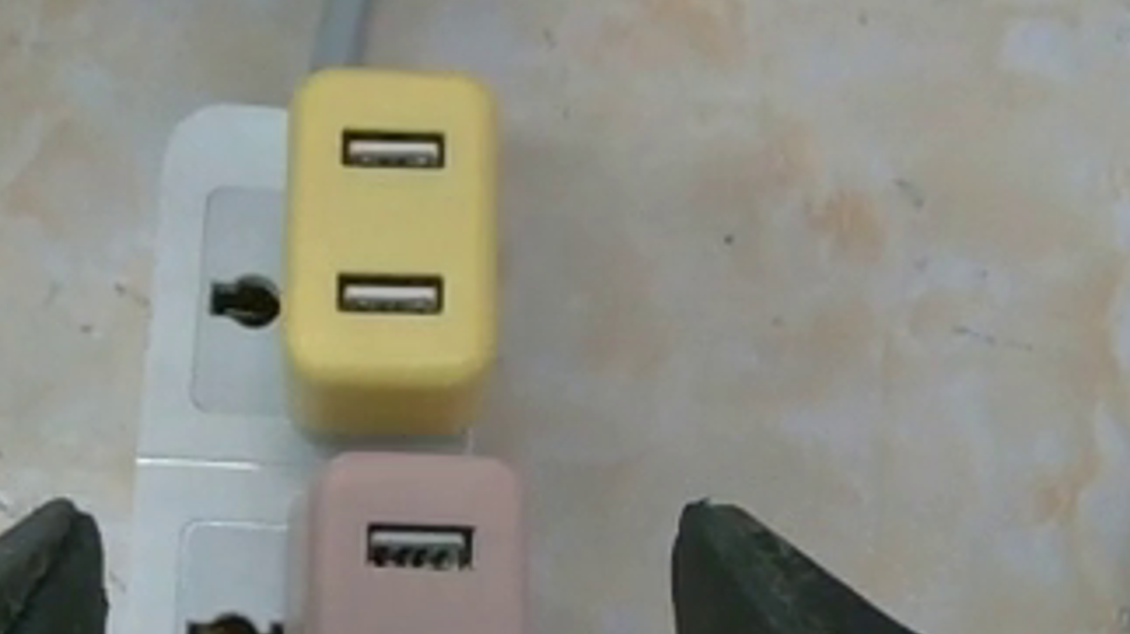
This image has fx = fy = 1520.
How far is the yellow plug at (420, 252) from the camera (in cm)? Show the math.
Physical size ~ 2.4 cm
Opposite edges: (288, 252), (495, 252)
Size in the image = 495 - 288 = 207 px
Depth = focal length * physical size / size in the image = 1520 * 2.4 / 207 = 17.6 cm
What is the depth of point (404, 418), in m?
0.186
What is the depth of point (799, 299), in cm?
26.8
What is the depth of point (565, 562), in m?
0.250
